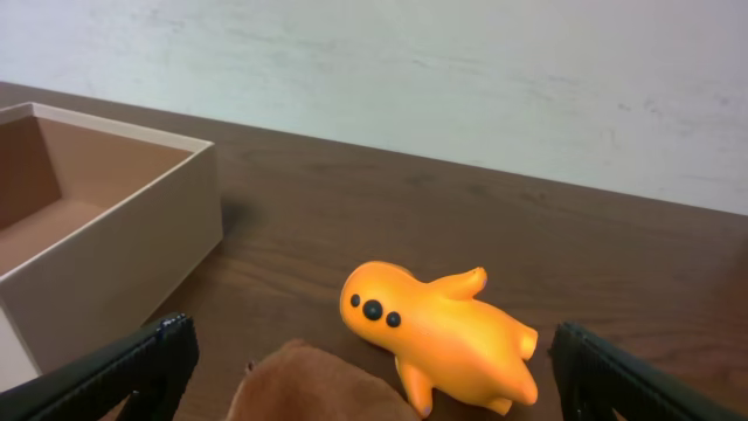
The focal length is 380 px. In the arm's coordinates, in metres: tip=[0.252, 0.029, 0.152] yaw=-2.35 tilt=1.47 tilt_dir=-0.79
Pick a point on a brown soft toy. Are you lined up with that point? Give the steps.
Brown soft toy: pixel (320, 386)
Going straight down, the gripper lands: below the picture
Error right in the picture ≈ -0.017 m
Error up in the picture ≈ 0.056 m
Picture right, in the arm's axes = (cos(yaw), sin(yaw)) = (cos(-2.35), sin(-2.35)) = (-0.703, -0.711)
Picture up, in the arm's axes = (-sin(yaw), cos(yaw)) = (0.711, -0.703)
Move = error right × picture right + error up × picture up = -0.017 × (-0.703, -0.711) + 0.056 × (0.711, -0.703) = (0.052, -0.027) m
Target = tip + move = (0.252, 0.029) + (0.052, -0.027) = (0.304, 0.002) m
Length of the move = √(0.052² + (-0.027)²) = 0.059 m
Lined up (within 0.02 m)? 0.059 ≥ 0.02, so no
